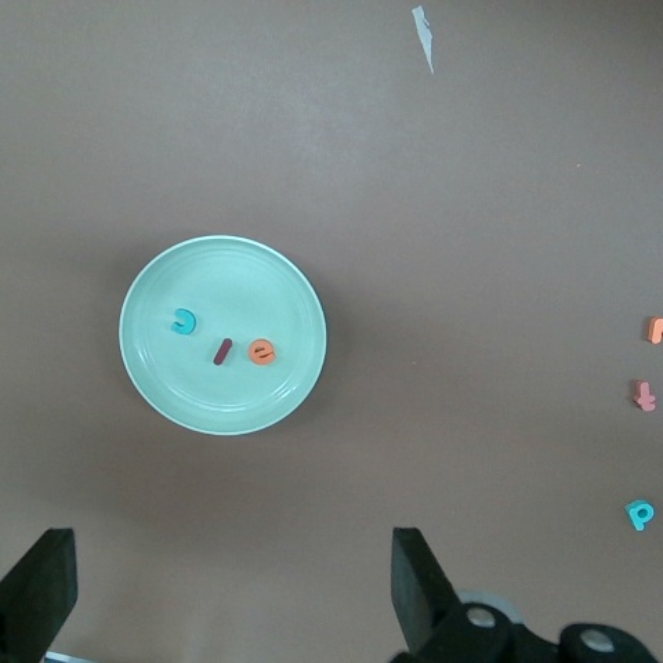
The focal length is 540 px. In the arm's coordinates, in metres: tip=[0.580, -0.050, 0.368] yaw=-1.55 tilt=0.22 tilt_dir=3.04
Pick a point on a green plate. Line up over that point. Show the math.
Green plate: at (245, 293)
Spot straight below the gripper: (268, 287)
Error right in the picture ~ -0.022 m
Error up in the picture ~ -0.006 m
Picture right, in the arm's axes = (cos(yaw), sin(yaw)) = (cos(-1.55), sin(-1.55)) = (0.021, -1.000)
Picture up, in the arm's axes = (-sin(yaw), cos(yaw)) = (1.000, 0.021)
Move = error right * picture right + error up * picture up = -0.022 * (0.021, -1.000) + (-0.006) * (1.000, 0.021) = (-0.006, 0.022) m
New position = tip + move = (0.580, -0.050) + (-0.006, 0.022) = (0.574, -0.028) m
Distance to move = sqrt((-0.006)**2 + 0.022**2) = 0.023 m
Lined up to begin with (within 0.02 m)? 0.023 >= 0.02, so no
